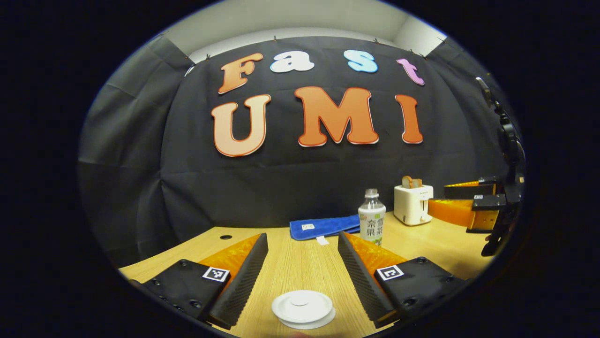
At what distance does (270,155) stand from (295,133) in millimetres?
149

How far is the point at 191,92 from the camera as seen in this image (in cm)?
56.2

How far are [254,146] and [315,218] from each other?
45.6cm

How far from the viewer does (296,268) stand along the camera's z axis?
32.3cm

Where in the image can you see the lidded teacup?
(303,308)

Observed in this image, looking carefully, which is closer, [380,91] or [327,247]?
[327,247]

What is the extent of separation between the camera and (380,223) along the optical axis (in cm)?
25.4

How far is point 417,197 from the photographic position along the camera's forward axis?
405 mm

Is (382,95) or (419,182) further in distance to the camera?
(382,95)

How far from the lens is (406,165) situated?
0.569 meters

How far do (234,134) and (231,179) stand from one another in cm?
22.9

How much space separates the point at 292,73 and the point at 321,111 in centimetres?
28.3

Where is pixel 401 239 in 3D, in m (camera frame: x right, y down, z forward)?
(0.327, 0.247, 0.357)

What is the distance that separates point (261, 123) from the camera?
0.617 m

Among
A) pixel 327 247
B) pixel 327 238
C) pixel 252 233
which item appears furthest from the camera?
pixel 252 233

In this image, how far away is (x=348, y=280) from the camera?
0.239 m

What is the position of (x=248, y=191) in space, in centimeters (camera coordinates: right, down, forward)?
(-23.2, 9.7, 63.6)

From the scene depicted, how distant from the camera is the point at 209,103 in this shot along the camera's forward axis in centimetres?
59.0
